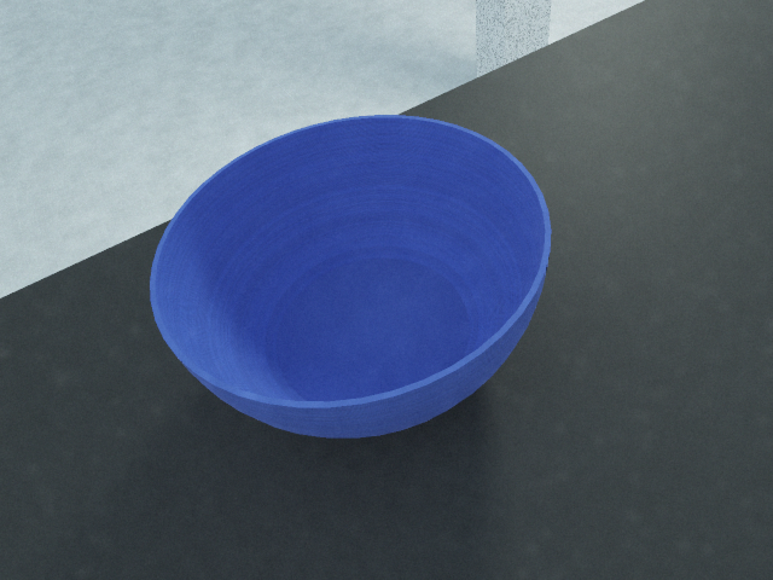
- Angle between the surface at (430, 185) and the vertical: 23 degrees
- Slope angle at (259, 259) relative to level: 59 degrees
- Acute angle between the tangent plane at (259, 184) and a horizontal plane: 81 degrees
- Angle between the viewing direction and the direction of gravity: 41 degrees
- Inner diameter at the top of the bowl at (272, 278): 0.159 meters
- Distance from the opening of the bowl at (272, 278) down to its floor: 0.070 meters
